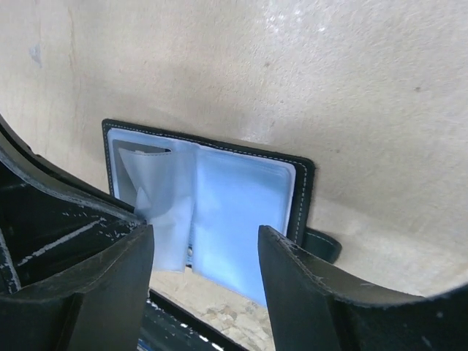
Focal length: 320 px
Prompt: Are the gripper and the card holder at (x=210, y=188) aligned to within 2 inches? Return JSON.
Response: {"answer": true}

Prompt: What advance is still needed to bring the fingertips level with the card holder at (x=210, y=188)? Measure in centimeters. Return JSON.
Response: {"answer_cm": 5.0}

